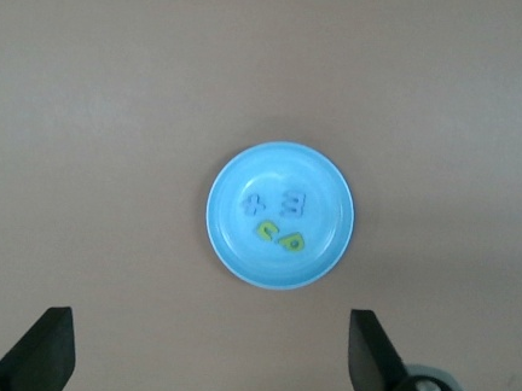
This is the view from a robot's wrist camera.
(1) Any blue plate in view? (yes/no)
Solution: yes
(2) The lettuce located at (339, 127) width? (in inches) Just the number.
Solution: can't see any lettuce
